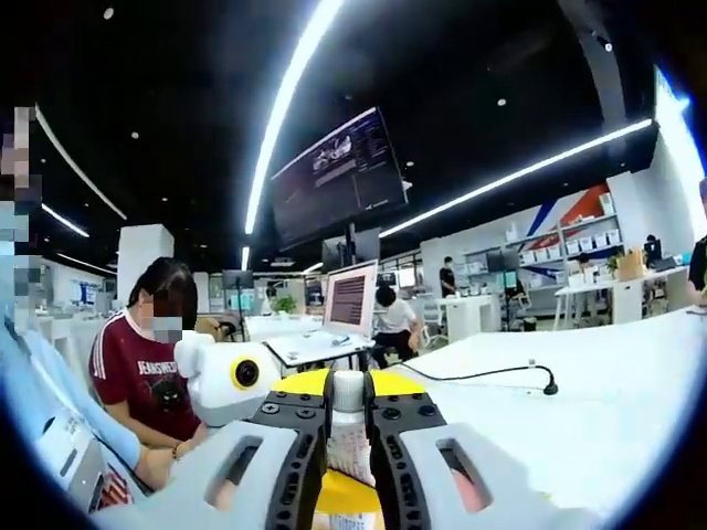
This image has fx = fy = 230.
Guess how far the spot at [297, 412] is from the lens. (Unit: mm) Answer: 65 mm
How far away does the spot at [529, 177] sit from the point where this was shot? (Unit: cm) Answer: 319.2 cm
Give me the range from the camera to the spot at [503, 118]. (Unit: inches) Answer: 78.8 in
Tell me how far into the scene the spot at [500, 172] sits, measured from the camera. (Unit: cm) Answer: 318.5 cm
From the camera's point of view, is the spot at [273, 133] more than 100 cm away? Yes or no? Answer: yes
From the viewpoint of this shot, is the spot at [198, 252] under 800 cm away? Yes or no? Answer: yes
